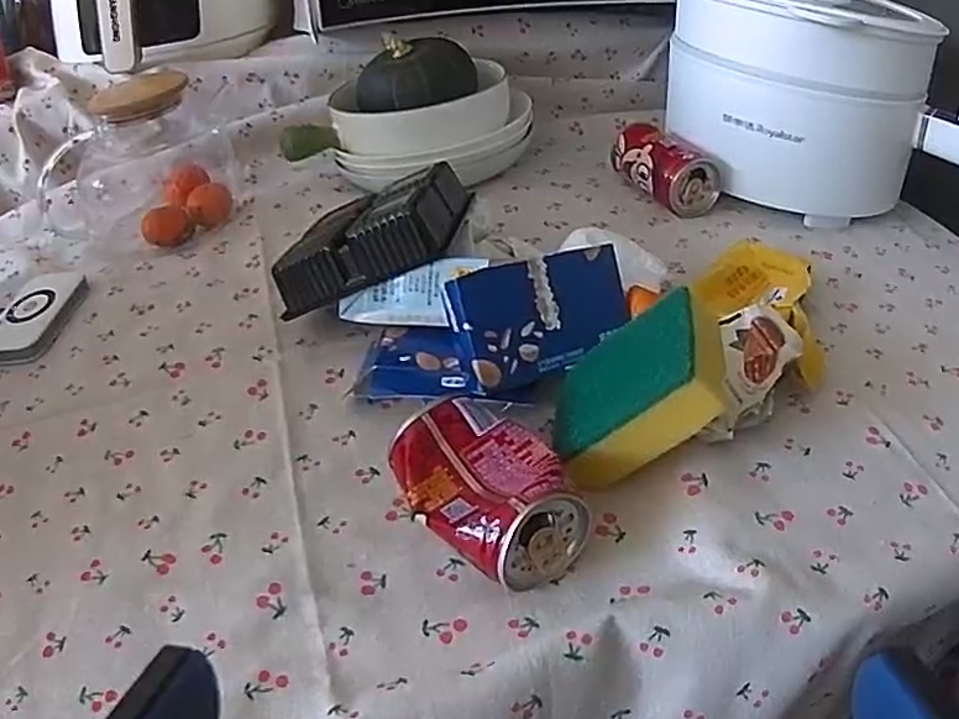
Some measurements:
Suppose the yellow wrapper gets flicked horizontally so it crosses the whole picture before leaving. Does it go left or right?
A. left
B. right
A

Scanning the image left to right, which of the yellow-green sponge or the squash would the arm reach last?
A. the yellow-green sponge
B. the squash
A

Which is nearer to bumping into the top border of the picture: the yellow-green sponge or the squash?
A. the squash
B. the yellow-green sponge
A

Tracing a straight line with your finger from the squash toward the yellow-green sponge, do you move right or left?
A. right
B. left
A

